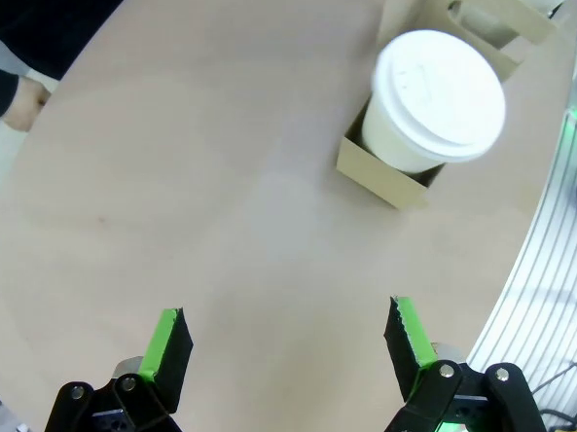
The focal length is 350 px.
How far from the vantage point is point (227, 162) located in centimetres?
36.9

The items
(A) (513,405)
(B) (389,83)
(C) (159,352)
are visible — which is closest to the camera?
(A) (513,405)

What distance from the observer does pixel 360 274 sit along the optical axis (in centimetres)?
35.9

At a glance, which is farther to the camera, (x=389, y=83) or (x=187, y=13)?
(x=187, y=13)

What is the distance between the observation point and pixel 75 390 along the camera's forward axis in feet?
0.277

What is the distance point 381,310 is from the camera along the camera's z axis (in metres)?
0.356

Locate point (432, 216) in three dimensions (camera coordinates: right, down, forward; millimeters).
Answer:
(158, 0, 367)

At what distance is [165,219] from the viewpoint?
36.1cm

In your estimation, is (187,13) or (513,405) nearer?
(513,405)

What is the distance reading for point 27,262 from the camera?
0.352 m

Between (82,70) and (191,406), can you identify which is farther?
(82,70)

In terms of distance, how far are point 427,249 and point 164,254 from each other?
11.13 inches

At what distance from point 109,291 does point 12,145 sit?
1.453 metres

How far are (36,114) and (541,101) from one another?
2.305 ft

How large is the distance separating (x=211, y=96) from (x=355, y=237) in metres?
0.222

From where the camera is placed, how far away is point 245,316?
353 mm

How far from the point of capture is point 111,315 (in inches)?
13.77

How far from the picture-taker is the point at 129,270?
35.5 centimetres

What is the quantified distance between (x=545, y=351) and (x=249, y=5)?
29.11 inches

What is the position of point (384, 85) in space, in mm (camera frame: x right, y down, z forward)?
(64, -87, 218)

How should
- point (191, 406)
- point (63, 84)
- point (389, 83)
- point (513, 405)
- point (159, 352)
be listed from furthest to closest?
1. point (63, 84)
2. point (191, 406)
3. point (389, 83)
4. point (159, 352)
5. point (513, 405)

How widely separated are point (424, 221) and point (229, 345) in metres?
0.248

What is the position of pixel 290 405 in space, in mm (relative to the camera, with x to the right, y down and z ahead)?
(3, 204, 344)
